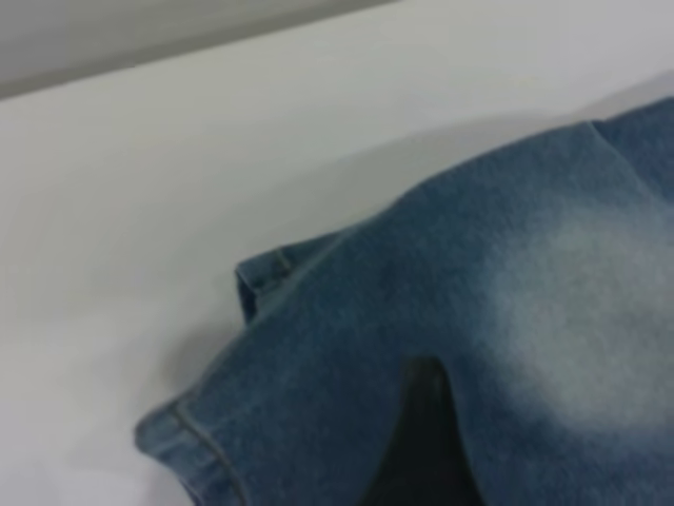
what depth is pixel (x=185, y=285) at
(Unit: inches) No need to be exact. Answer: approximately 11 inches
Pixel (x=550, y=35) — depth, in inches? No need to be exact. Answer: approximately 13 inches
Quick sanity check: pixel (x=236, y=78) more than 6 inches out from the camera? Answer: yes
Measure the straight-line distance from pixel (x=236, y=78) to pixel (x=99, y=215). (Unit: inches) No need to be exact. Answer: approximately 3 inches
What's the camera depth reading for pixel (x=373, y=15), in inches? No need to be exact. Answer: approximately 13 inches
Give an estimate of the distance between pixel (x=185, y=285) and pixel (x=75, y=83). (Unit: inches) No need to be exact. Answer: approximately 4 inches
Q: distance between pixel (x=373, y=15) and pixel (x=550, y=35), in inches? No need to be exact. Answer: approximately 4 inches
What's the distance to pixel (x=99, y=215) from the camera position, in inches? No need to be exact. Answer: approximately 11 inches
